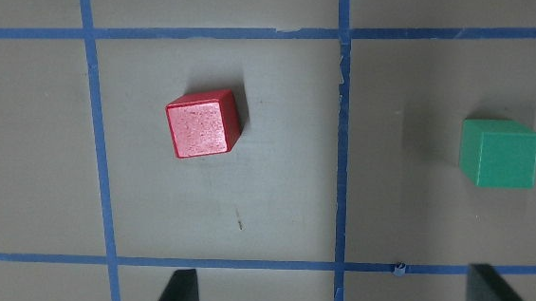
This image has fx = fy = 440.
Operator: Tell me how the hand must move, in its own frame, to be at the red block.
(A) right 9 centimeters; up 3 centimeters; forward 22 centimeters (B) right 9 centimeters; down 3 centimeters; forward 22 centimeters (C) left 9 centimeters; down 3 centimeters; forward 22 centimeters (D) left 9 centimeters; up 3 centimeters; forward 22 centimeters
Robot: D
